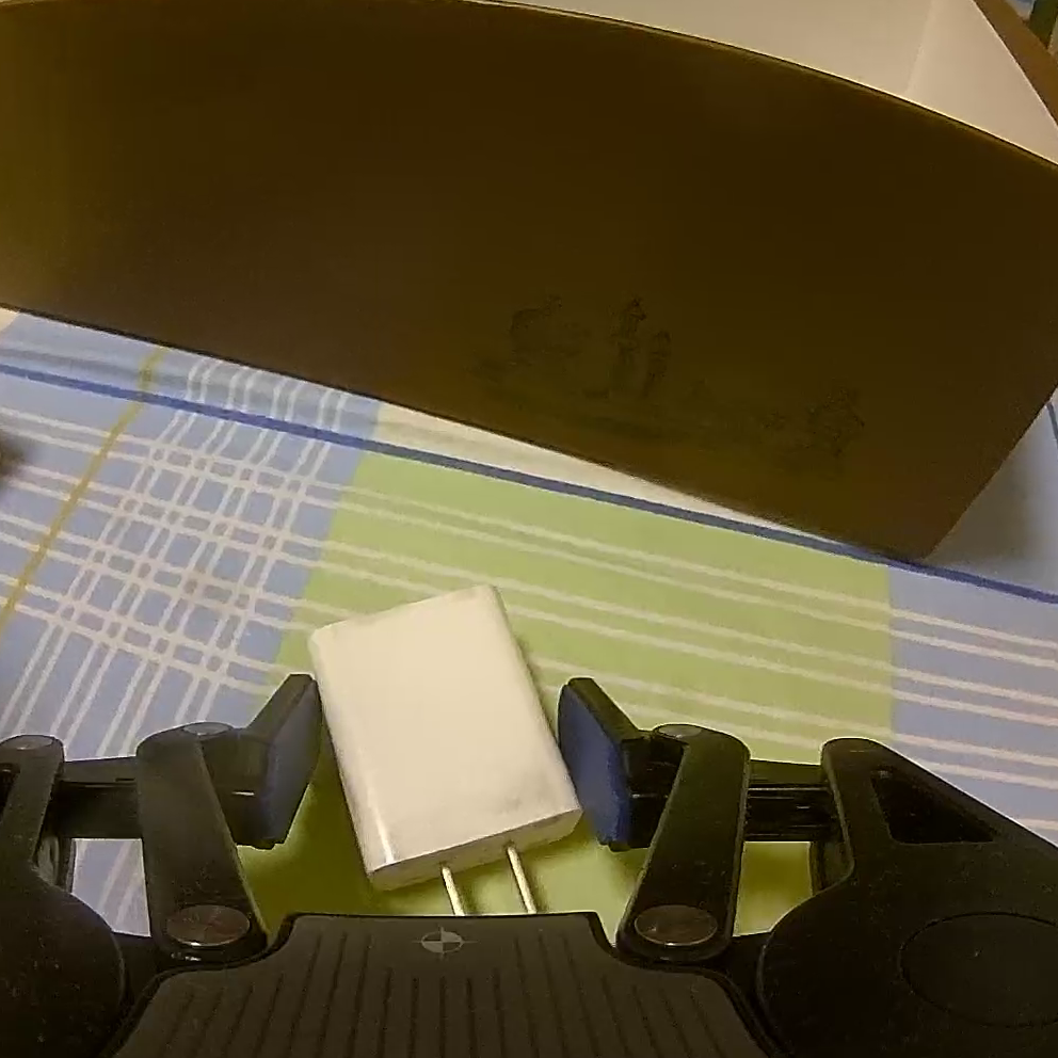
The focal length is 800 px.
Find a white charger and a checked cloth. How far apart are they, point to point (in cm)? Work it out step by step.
White charger: pixel (444, 727), depth ≈ 12.9 cm
Checked cloth: pixel (550, 535), depth ≈ 20.0 cm
Gap across the image ≈ 4.0 cm
Depth gap = 20.0 - 12.9 = 7.1 cm
Distance = √(gap across the image² + depth gap²) = √(4.0² + 7.1²) = 8.1 cm
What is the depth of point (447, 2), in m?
0.123
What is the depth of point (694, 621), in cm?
18.5
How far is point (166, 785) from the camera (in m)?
0.081
